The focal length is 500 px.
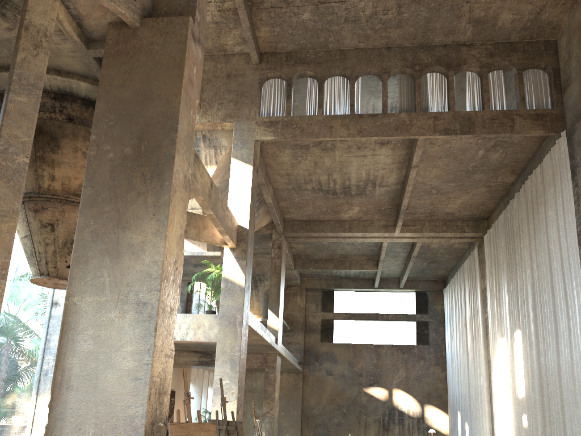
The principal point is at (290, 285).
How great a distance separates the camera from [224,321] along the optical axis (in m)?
12.4

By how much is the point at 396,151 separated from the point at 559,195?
4.62m

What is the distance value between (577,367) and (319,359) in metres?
18.0

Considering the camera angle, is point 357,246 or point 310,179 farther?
point 357,246

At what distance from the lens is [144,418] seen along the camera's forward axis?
5092 mm

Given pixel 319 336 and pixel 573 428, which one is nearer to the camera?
pixel 573 428

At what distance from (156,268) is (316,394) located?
23648 mm

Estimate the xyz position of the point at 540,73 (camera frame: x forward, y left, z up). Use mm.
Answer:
(13432, -6748, 5706)

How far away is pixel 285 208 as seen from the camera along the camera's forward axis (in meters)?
19.4

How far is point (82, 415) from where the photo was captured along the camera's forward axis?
5.17 meters

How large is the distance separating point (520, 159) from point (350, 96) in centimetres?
568

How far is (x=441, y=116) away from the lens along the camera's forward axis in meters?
13.1

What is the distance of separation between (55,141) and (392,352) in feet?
76.1

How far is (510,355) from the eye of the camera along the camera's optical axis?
1618 centimetres

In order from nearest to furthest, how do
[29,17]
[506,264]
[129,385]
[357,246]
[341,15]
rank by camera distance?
[129,385]
[29,17]
[341,15]
[506,264]
[357,246]

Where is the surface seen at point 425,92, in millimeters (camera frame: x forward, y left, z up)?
(13705, -3704, 5307)

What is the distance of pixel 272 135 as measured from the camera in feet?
44.3

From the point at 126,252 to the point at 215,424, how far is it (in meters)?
2.96

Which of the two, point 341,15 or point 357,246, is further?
point 357,246

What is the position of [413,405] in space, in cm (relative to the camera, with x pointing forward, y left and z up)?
(2734, -677, -658)

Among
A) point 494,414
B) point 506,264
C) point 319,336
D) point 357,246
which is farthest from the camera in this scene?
point 319,336

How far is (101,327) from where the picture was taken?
212 inches

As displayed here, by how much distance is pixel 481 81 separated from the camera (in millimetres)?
13320
